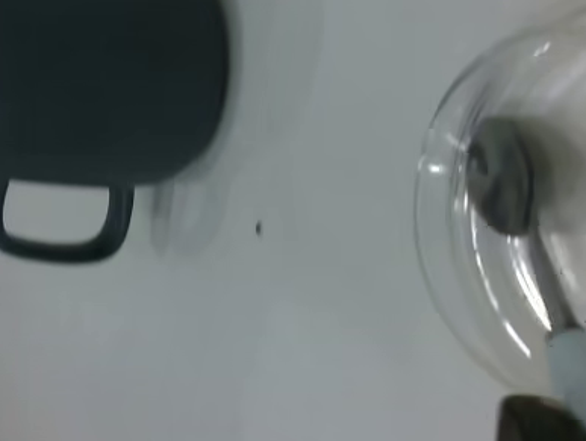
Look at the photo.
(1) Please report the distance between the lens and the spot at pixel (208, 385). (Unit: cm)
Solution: Around 34.3 cm.
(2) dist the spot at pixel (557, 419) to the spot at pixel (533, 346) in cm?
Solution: It's about 10.0 cm.
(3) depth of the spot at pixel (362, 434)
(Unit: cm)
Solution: Looks like 26.8 cm.
